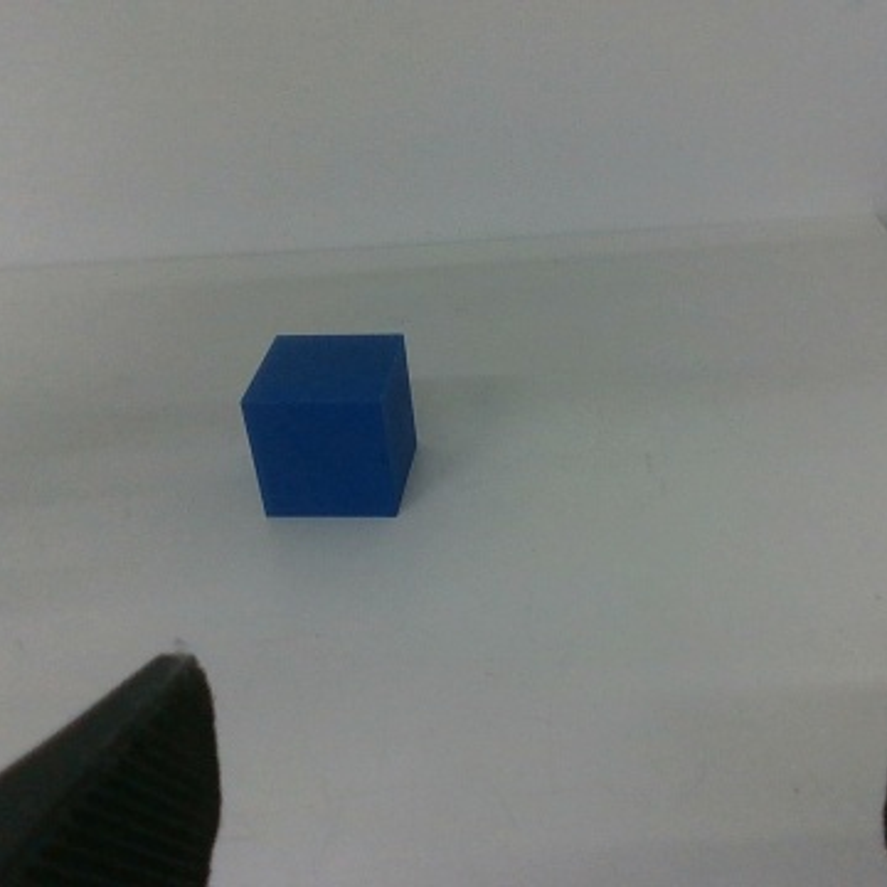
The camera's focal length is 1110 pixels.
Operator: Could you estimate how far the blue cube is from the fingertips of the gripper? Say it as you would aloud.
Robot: twenty-seven centimetres
